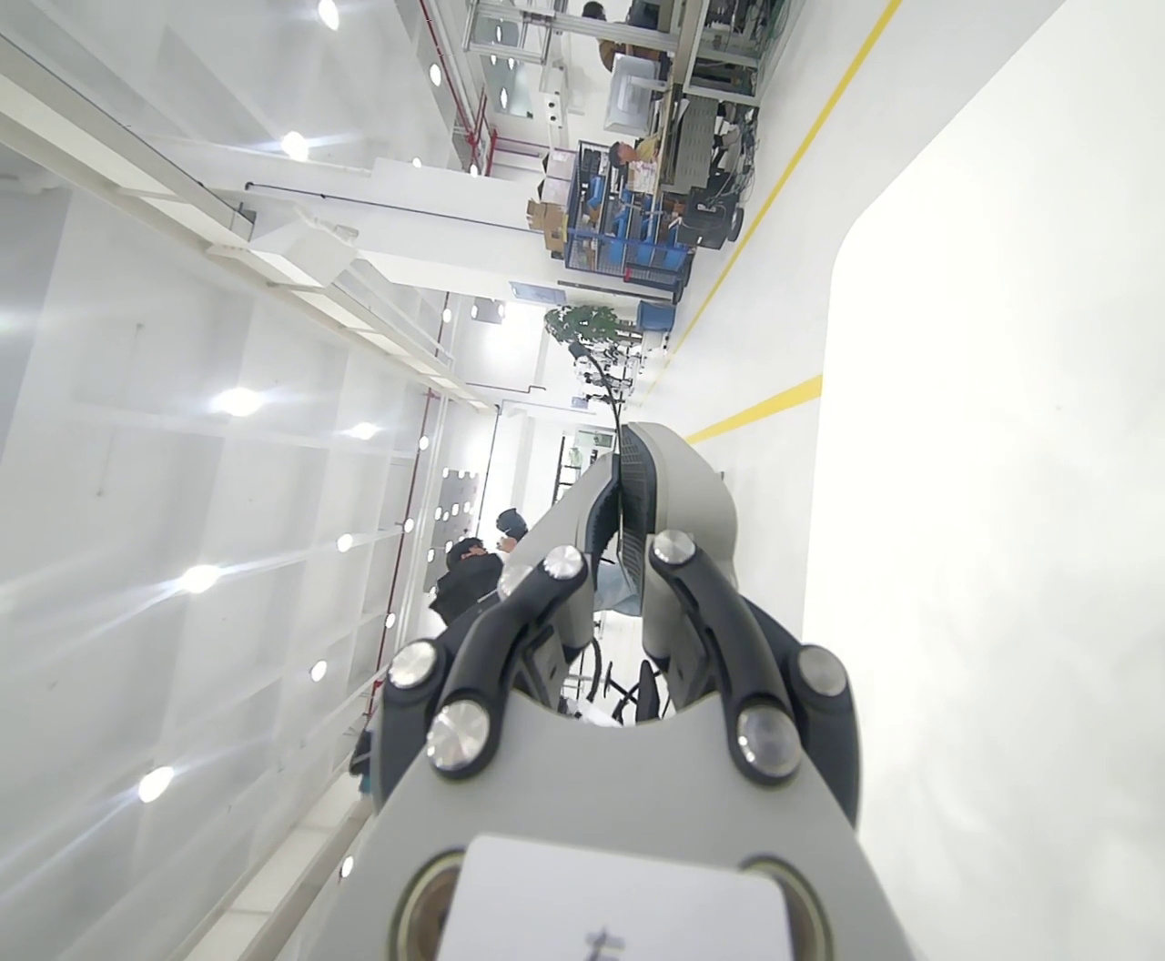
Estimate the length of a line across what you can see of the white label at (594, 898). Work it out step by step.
Physical span ≈ 3.5 cm
Opposite edges: (454, 898), (783, 898)
Span in pixels = 783 - 454 = 329 px
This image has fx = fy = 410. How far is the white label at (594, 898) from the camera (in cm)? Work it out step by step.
Distance = focal length · physical span / span in pixels = 410 · 3.5 / 329 = 4.4 cm
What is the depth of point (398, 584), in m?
6.750
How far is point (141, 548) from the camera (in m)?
3.441
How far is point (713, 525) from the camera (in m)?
0.096
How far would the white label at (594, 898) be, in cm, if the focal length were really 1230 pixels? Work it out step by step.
Distance = focal length · physical span / span in pixels = 1230 · 3.5 / 329 = 13.1 cm
